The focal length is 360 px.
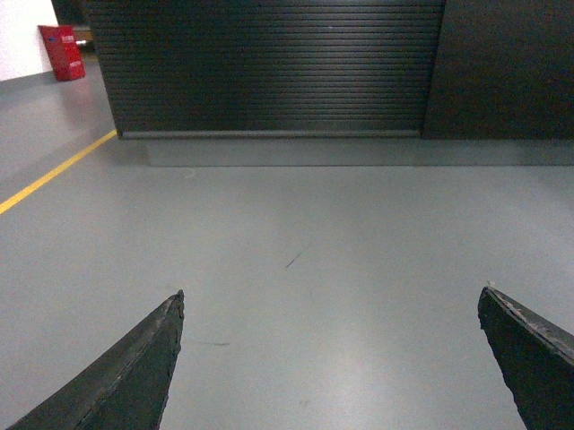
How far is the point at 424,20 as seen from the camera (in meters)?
1.32

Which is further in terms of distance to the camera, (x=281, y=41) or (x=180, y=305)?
(x=281, y=41)

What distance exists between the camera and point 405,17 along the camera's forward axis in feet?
4.33

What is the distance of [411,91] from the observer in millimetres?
1456

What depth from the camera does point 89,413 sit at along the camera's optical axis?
0.204ft

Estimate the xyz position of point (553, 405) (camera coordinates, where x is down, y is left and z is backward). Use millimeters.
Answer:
(37, -52, -73)

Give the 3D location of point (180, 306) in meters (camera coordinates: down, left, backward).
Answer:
(0.025, 0.033, -0.104)

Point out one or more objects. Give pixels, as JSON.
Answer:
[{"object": "checkout", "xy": [268, 68]}]

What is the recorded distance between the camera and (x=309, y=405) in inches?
27.05

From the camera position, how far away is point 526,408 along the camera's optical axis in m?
0.08

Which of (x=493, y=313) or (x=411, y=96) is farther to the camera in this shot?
(x=411, y=96)

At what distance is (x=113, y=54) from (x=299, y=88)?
2.508 ft

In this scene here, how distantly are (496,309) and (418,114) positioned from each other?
156.0cm

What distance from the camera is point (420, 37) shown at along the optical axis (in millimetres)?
1352

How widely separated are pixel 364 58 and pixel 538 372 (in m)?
1.51

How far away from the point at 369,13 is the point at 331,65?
0.22 m

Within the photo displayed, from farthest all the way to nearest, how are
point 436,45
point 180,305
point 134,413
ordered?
point 436,45 → point 180,305 → point 134,413

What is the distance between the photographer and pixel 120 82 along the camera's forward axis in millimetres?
1500
